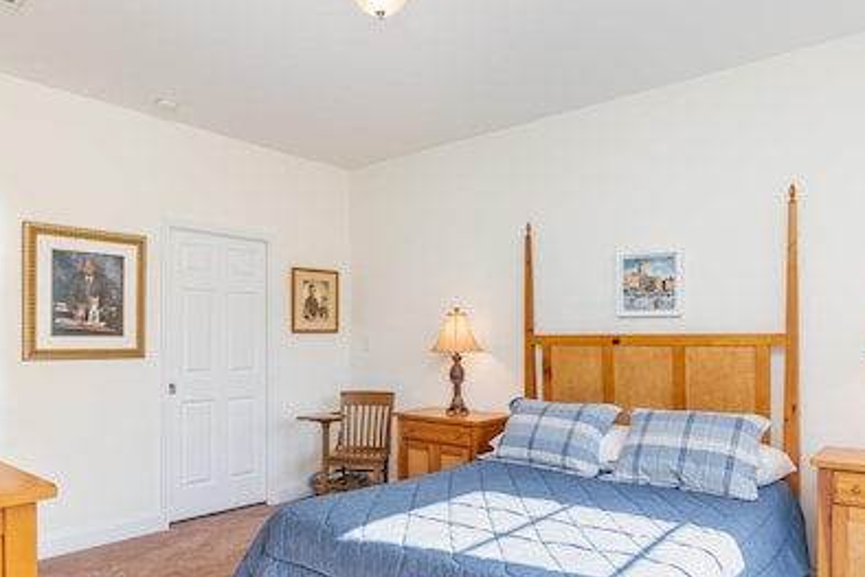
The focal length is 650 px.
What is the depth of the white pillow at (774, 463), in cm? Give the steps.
Edge pixels: (765, 444), (765, 485)
Actual size ~ 19.3 cm
Size in the image = 485 - 444 = 41 px
Depth = focal length * actual size / size in the image = 650 * 19.3 / 41 = 306.0 cm
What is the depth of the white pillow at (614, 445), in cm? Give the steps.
Edge pixels: (619, 424), (603, 471)
Actual size ~ 25.4 cm
Size in the image = sqrt((619 - 603)**2 + (471 - 424)**2) = 50 px
Depth = focal length * actual size / size in the image = 650 * 25.4 / 50 = 330.2 cm
